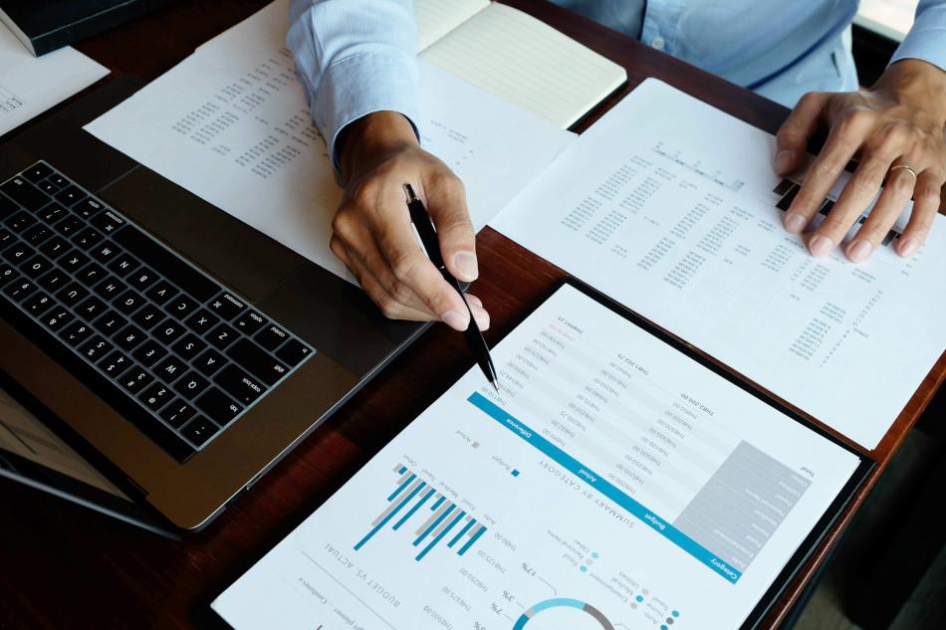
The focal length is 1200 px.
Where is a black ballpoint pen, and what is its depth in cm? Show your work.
Location: (442, 268)
Edge pixels: (404, 184), (498, 389)
Apparent size = √((498 - 404)² + (389 - 184)²) = 226 px
Actual size ≈ 14.0 cm
Depth = focal length × actual size / apparent size = 1200 × 14.0 / 226 = 74.3 cm
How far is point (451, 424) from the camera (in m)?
0.70
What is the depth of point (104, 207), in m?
0.80
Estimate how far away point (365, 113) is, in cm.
82.7
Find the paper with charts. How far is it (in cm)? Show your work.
Location: (562, 500)
Edge pixels: (213, 604), (845, 450)
Apparent size = √((845 - 213)² + (604 - 450)²) = 650 px
Actual size ≈ 36.5 cm
Depth = focal length × actual size / apparent size = 1200 × 36.5 / 650 = 67.4 cm
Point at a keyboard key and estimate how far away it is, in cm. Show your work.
Location: (166, 263)
Edge pixels: (117, 230), (213, 296)
Apparent size = √((213 - 117)² + (296 - 230)²) = 116 px
Actual size ≈ 7.4 cm
Depth = focal length × actual size / apparent size = 1200 × 7.4 / 116 = 76.6 cm
